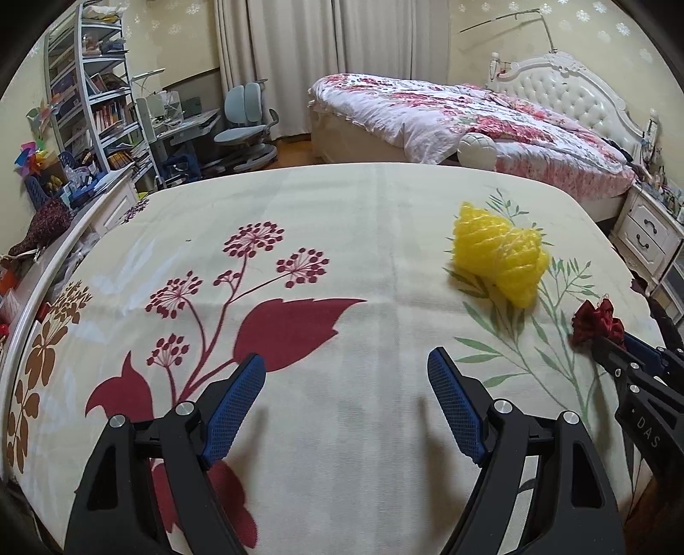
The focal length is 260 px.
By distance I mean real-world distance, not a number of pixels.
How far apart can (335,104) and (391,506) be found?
4.529 ft

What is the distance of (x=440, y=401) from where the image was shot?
99mm

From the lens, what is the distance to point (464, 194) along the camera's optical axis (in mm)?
265

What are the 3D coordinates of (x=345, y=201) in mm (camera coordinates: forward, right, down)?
(260, 2, -88)

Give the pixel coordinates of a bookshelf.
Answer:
(90, 98)

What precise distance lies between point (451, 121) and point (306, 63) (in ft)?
7.610

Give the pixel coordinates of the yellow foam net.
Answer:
(498, 256)

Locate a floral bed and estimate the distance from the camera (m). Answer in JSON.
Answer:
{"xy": [470, 115], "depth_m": 0.567}

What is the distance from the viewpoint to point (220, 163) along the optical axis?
6.852 feet

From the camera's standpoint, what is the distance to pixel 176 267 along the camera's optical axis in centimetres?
21.0

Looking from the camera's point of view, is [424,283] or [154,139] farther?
[154,139]

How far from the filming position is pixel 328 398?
127 millimetres

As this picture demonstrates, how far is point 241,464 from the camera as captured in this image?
0.336 feet

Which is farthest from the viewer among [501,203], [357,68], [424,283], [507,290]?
[357,68]

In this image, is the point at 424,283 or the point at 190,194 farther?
the point at 190,194

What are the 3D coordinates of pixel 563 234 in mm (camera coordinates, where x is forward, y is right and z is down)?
(216, 249, -60)

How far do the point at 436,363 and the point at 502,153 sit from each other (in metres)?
0.654

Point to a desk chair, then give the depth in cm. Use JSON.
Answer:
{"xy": [246, 128], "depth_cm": 185.8}

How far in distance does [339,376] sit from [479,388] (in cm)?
7.5

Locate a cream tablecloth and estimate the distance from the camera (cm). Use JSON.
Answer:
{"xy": [342, 205], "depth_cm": 25.5}

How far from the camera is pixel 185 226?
0.259 meters

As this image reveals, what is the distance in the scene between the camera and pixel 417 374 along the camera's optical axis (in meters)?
0.133
